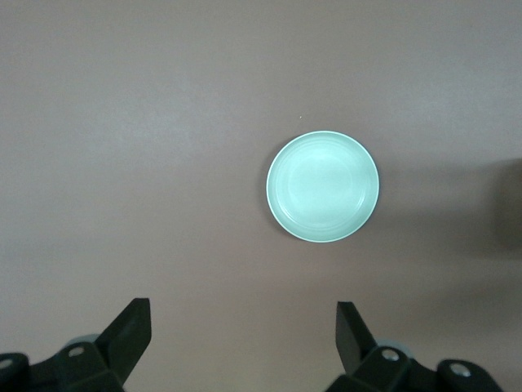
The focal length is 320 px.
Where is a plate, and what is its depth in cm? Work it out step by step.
Position in the image: (323, 175)
Edges: (282, 226), (362, 147)
Apparent size = sqrt((362 - 282)^2 + (226 - 147)^2) = 112 px
Actual size: about 18.4 cm
Depth = focal length * actual size / apparent size = 320 * 18.4 / 112 = 52.6 cm
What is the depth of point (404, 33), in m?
0.493
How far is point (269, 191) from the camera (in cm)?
52.6
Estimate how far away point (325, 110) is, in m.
0.518
